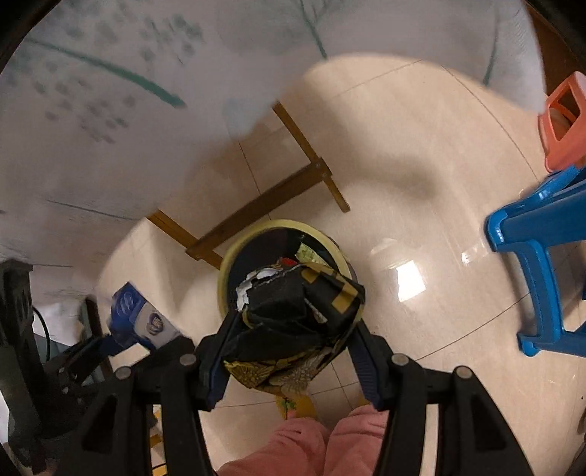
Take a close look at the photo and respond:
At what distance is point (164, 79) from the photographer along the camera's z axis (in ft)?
0.27

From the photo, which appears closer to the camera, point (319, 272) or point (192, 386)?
point (192, 386)

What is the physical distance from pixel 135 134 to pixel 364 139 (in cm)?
60.5

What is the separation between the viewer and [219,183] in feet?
2.56

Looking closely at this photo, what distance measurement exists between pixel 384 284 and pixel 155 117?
1.772ft

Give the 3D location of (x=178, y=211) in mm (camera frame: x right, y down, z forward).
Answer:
(-468, -116, 858)

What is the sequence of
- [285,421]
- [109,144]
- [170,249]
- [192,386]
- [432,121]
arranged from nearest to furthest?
1. [192,386]
2. [109,144]
3. [285,421]
4. [432,121]
5. [170,249]

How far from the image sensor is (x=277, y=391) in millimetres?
92

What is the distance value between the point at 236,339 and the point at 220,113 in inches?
4.96

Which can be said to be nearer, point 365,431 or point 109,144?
point 109,144

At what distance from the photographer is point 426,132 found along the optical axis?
1.683 feet

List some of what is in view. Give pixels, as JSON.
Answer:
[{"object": "blue plastic stool", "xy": [544, 267]}, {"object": "salmon-pink plastic stool", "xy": [566, 124]}]

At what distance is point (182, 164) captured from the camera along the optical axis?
0.14m

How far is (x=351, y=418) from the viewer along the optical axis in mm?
393

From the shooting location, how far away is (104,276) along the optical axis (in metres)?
1.16

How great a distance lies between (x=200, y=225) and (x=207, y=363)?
78.4 cm

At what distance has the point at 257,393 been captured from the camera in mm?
599

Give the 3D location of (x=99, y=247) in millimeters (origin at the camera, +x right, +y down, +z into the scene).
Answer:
(-199, 6, 176)
